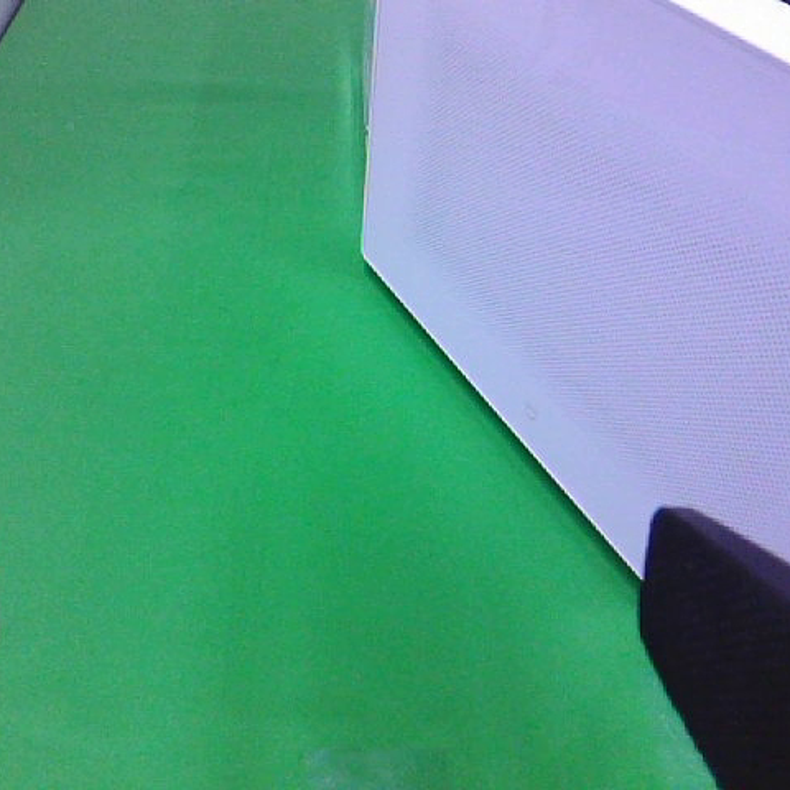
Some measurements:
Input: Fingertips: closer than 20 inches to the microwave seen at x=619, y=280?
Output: yes
